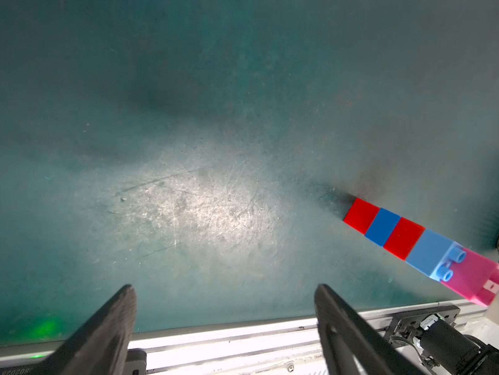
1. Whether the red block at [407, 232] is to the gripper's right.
Yep
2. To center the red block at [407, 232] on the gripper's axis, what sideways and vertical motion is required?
Right 6.2 inches, then down 1.1 inches
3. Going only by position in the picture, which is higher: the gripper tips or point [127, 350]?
The gripper tips
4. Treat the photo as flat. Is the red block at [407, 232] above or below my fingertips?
Above
